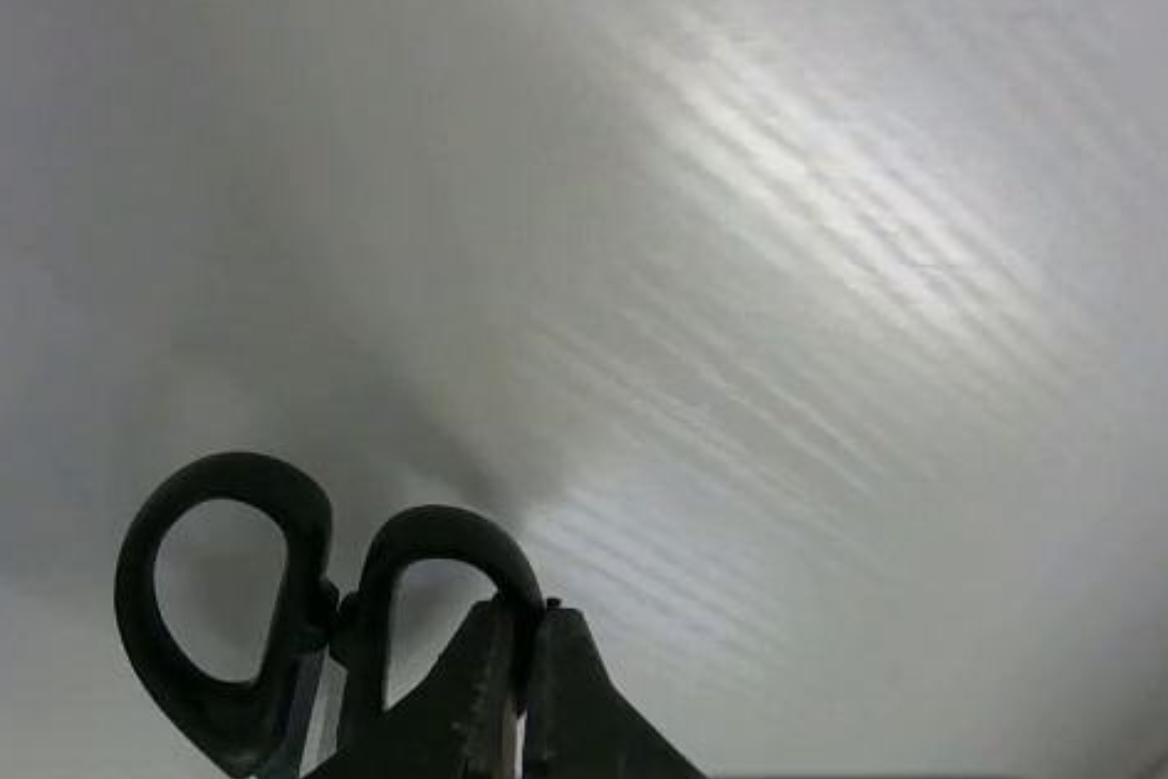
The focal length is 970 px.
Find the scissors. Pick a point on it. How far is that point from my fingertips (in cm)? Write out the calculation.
Where the fingertips would meet: pixel (532, 624), depth ≈ 14.9 cm
Scissors: pixel (246, 723), depth ≈ 13.9 cm
Forward = object depth − fingertip depth = 13.9 − 14.9 = -1.0 cm
Right of the fingertips ≈ -4.1 cm
Down from the fingertips ≈ 1.3 cm
Distance = √(forward² + right² + down²) = √((-1.0)² + (-4.1)² + 1.3²) = 4.4 cm
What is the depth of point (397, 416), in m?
0.15
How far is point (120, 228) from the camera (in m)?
0.14
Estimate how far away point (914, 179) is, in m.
0.14
